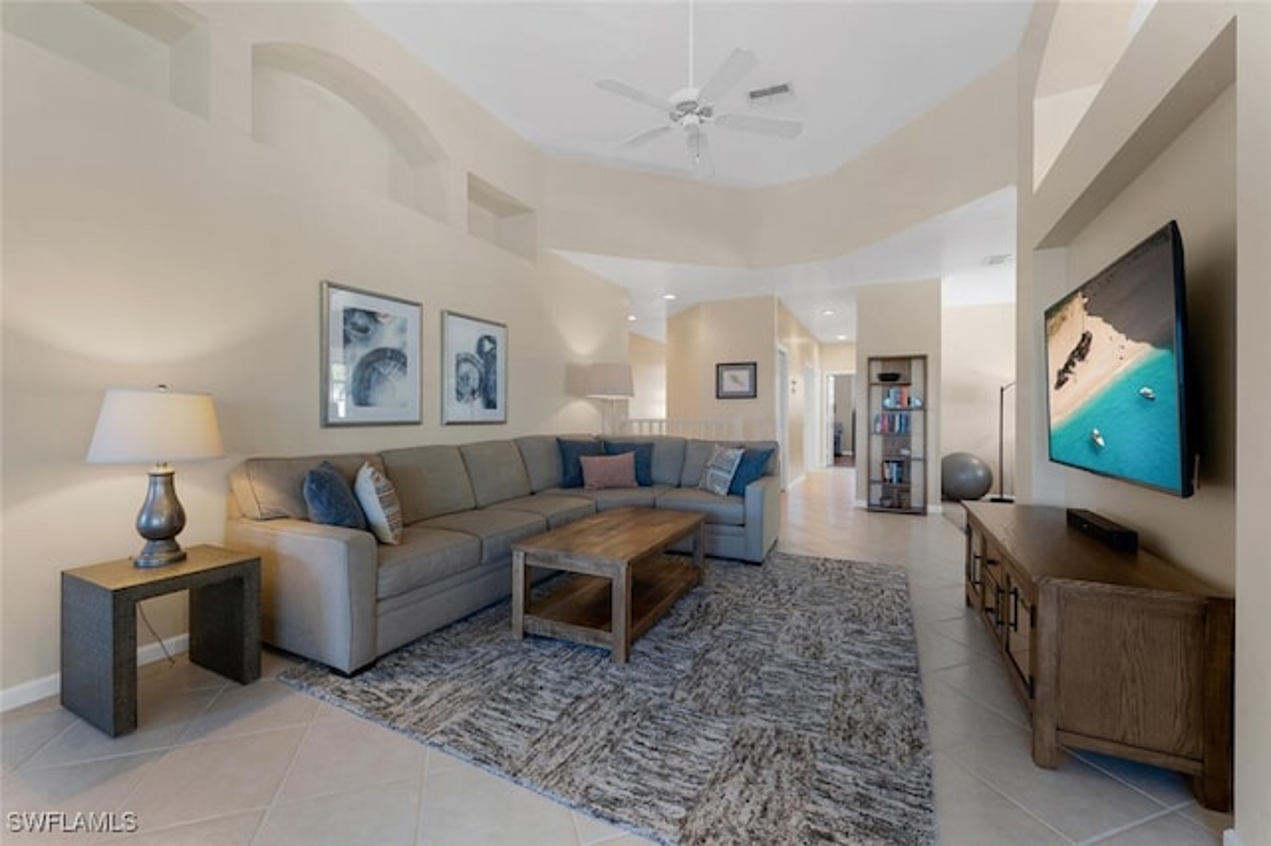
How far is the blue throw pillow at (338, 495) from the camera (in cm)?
236.5
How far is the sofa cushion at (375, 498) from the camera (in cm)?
249.9
